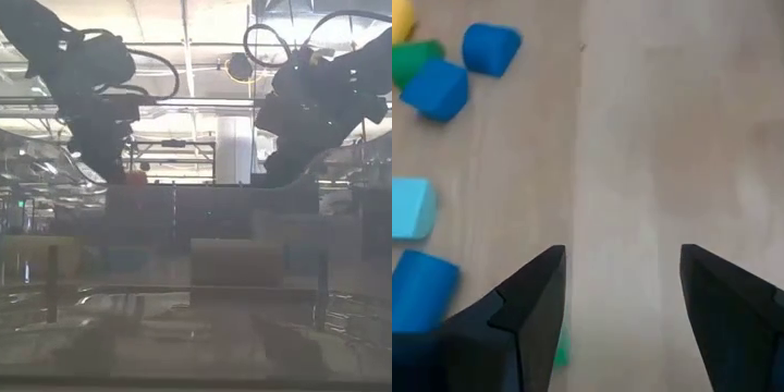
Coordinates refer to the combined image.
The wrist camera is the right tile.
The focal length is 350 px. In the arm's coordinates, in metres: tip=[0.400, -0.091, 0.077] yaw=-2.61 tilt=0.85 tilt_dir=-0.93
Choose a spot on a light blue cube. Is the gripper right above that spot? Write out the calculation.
Light blue cube: at (401, 210)
Going straight down, the gripper lands at: (630, 307)
Error right in the picture ≈ -0.125 m
Error up in the picture ≈ 0.050 m
Picture right, in the arm's axes = (cos(yaw), sin(yaw)) = (cos(-2.61), sin(-2.61)) = (-0.862, -0.507)
Picture up, in the arm's axes = (-sin(yaw), cos(yaw)) = (0.507, -0.862)
Move = error right * picture right + error up * picture up = -0.125 * (-0.862, -0.507) + 0.050 * (0.507, -0.862) = (0.133, 0.020) m
Goal = tip + move = (0.400, -0.091) + (0.133, 0.020) = (0.533, -0.071) m
Distance to move = sqrt(0.133^2 + 0.020^2) = 0.134 m
Lined up (within 0.02 m)? 0.134 >= 0.02, so no
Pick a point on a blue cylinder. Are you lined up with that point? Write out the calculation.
Blue cylinder: at (412, 293)
Going straight down, the gripper lands at: (630, 307)
Error right in the picture ≈ -0.102 m
Error up in the picture ≈ 0.003 m
Picture right, in the arm's axes = (cos(yaw), sin(yaw)) = (cos(-2.61), sin(-2.61)) = (-0.862, -0.507)
Picture up, in the arm's axes = (-sin(yaw), cos(yaw)) = (0.507, -0.862)
Move = error right * picture right + error up * picture up = -0.102 * (-0.862, -0.507) + 0.003 * (0.507, -0.862) = (0.089, 0.049) m
Goal = tip + move = (0.400, -0.091) + (0.089, 0.049) = (0.489, -0.042) m
Distance to move = sqrt(0.089^2 + 0.049^2) = 0.102 m
Lined up (within 0.02 m)? 0.102 >= 0.02, so no
